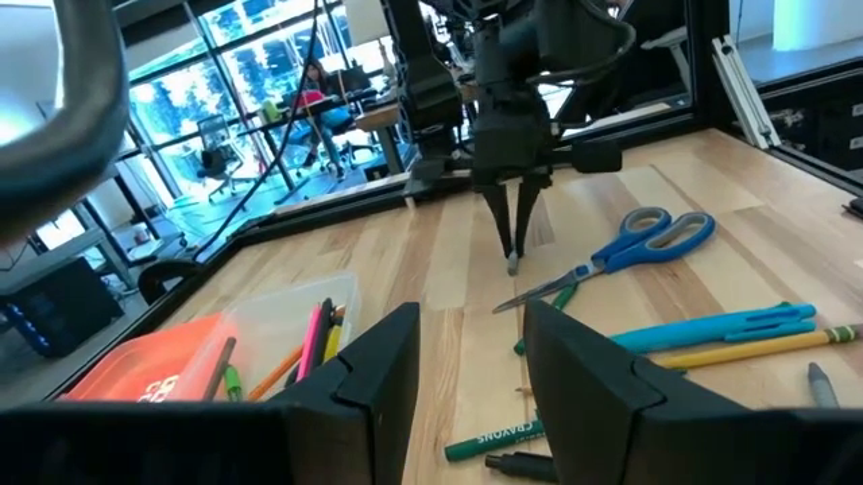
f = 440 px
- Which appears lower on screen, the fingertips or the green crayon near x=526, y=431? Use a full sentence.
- In the image, the green crayon near x=526, y=431 appears lower than the fingertips.
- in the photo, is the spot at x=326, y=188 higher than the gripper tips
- Yes.
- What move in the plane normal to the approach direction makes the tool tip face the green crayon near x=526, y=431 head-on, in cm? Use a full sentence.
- The alignment correction needed for the green crayon near x=526, y=431 in the end effector's frame is 4.0 centimetres to the right and 12.2 centimetres down.
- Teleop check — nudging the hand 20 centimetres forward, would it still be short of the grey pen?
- no
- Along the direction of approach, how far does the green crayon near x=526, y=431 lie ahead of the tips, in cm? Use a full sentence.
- Along where the gripper points, the separation between its tips and the green crayon near x=526, y=431 is 9.5 centimetres.
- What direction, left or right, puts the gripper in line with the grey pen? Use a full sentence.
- Relative to my fingers, the grey pen is on my right.
